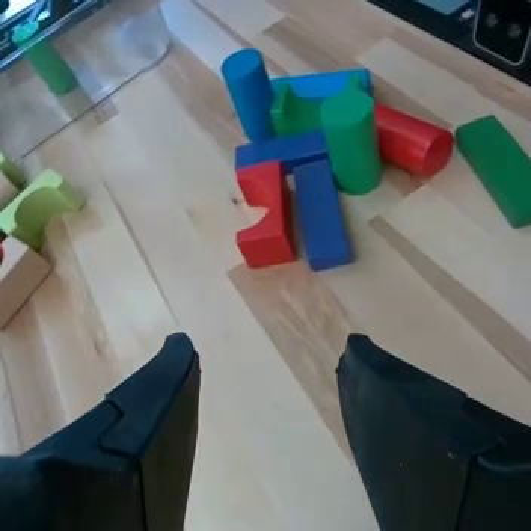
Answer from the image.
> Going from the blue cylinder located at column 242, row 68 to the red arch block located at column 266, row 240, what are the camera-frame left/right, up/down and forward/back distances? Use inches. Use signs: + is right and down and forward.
(+0.5, +4.6, -1.5)
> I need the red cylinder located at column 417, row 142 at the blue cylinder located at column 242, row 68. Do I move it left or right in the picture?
left
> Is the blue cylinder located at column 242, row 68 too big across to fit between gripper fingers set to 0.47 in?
Yes.
